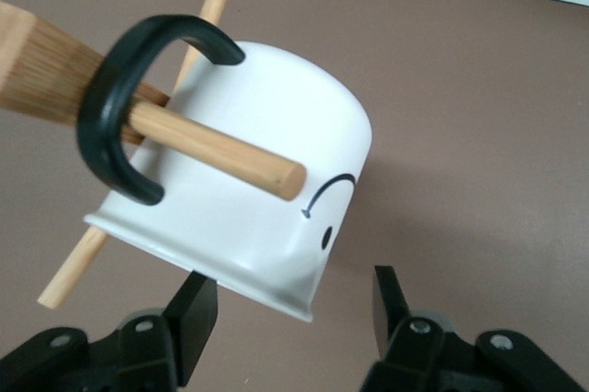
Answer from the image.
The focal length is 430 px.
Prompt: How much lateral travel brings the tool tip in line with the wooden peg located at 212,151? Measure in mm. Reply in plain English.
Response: The off-center distance of the wooden peg located at 212,151 from the gripper centerline is 17 mm left.

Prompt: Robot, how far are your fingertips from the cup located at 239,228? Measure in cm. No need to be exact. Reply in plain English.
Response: The cup located at 239,228 sits 5 cm from the gripper's fingertips.

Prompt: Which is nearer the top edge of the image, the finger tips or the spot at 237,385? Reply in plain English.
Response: The finger tips are closer to the top edge than the spot at 237,385.

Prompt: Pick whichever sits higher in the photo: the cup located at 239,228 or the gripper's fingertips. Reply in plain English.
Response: The cup located at 239,228 is higher in the photo.

